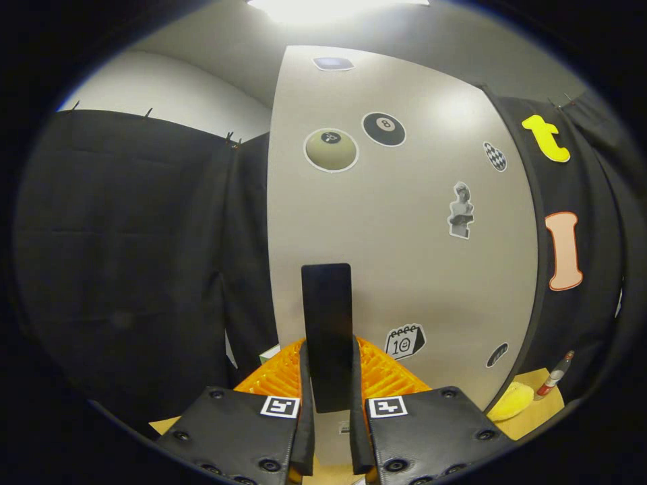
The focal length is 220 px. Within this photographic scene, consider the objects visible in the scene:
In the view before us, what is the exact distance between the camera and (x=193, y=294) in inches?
31.43

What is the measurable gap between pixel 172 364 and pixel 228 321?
0.376 metres

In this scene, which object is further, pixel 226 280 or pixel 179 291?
pixel 226 280

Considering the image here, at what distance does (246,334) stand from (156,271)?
49.7 centimetres

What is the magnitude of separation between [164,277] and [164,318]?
7.57 inches

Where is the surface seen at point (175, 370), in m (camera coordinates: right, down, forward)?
(-0.630, 0.590, 0.604)

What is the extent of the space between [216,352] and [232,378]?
18.9cm

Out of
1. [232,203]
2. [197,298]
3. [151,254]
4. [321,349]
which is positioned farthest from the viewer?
[232,203]

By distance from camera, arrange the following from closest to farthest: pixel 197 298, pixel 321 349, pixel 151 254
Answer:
pixel 321 349 < pixel 151 254 < pixel 197 298

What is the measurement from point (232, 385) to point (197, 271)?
0.659 m

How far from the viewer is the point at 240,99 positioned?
60.62 inches

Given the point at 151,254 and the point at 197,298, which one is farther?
the point at 197,298

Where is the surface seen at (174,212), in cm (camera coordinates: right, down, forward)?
(-64.2, -15.4, 78.6)

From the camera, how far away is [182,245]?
803mm

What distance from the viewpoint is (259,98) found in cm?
171.8

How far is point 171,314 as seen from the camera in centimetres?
69.0

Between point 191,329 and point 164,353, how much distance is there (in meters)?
0.186

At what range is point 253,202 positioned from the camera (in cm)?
93.4

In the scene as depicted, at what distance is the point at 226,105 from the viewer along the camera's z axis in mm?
1394

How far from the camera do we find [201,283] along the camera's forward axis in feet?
2.755

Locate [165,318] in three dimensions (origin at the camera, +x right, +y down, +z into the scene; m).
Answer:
(-0.637, 0.333, 0.663)

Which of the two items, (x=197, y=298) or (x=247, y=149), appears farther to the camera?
(x=247, y=149)

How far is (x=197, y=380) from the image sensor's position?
0.660 metres
